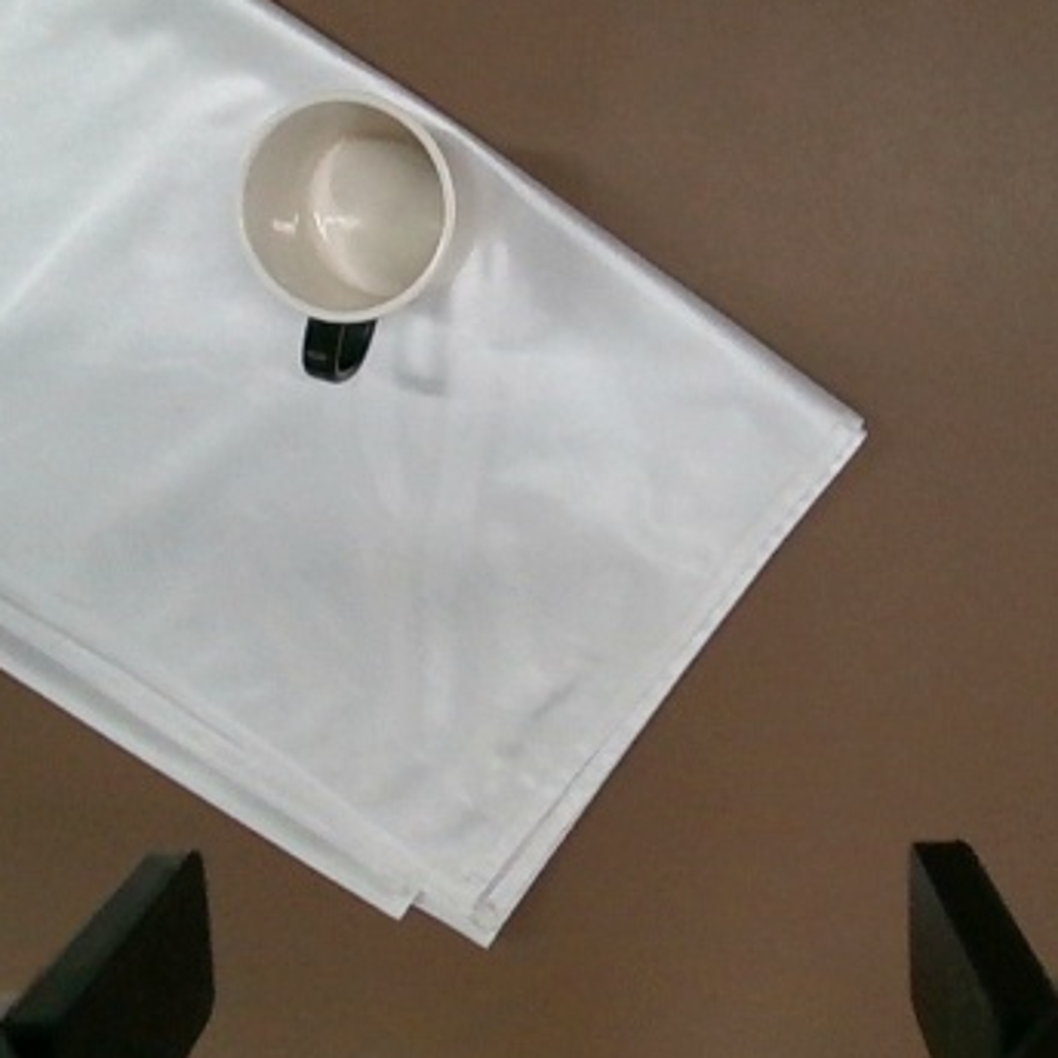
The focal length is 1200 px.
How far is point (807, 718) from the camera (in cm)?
60.0
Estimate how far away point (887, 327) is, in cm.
57.3
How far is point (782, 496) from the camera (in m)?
0.581
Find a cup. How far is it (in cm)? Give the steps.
Pixel: (349, 192)
Edge pixels: (259, 272), (451, 182)
Size in the image = √((451 − 259)² + (272 − 182)²) = 212 px
Actual size ≈ 10.2 cm
Depth = focal length × actual size ÷ size in the image = 1200 × 10.2 ÷ 212 = 57.7 cm
